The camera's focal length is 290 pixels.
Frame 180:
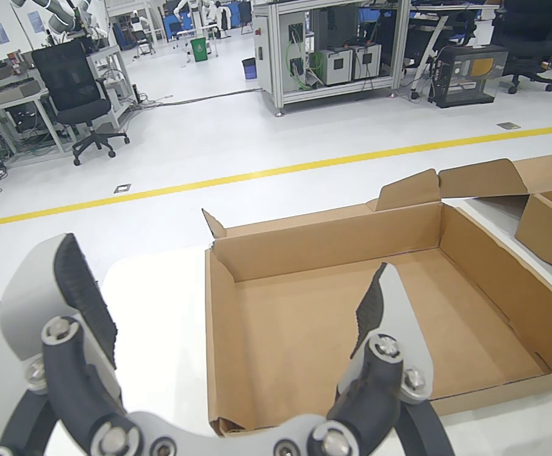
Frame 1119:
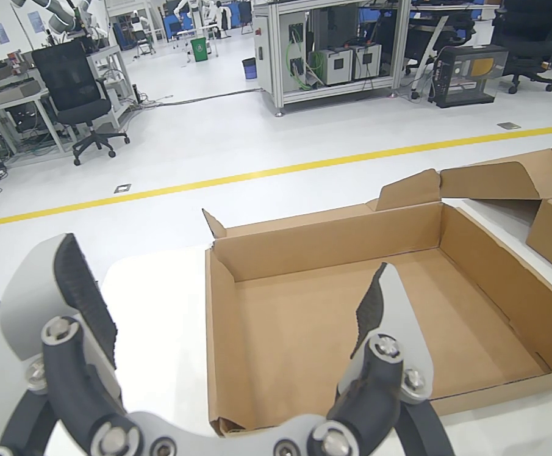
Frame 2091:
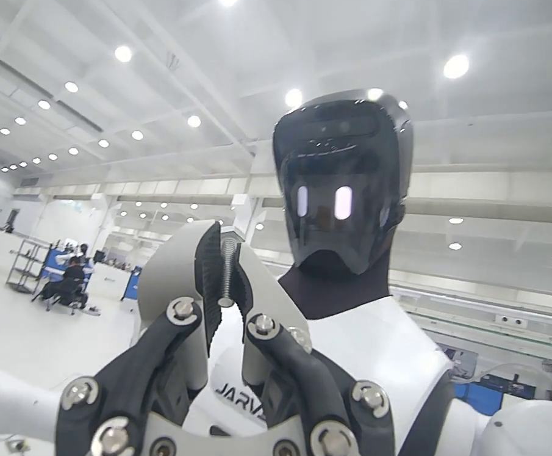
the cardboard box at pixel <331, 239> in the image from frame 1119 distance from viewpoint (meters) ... 0.41
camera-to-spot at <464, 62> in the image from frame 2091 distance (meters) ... 3.37
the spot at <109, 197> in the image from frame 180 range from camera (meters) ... 2.07
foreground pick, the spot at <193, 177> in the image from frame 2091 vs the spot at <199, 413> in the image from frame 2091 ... spot at <199, 413> in the image from frame 2091
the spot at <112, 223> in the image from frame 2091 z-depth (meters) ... 6.55
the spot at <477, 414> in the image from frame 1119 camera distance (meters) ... 0.26
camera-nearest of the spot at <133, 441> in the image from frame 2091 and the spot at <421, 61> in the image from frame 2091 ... spot at <133, 441> in the image from frame 2091
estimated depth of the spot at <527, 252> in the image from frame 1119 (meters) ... 0.42
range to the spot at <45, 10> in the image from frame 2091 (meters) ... 3.61
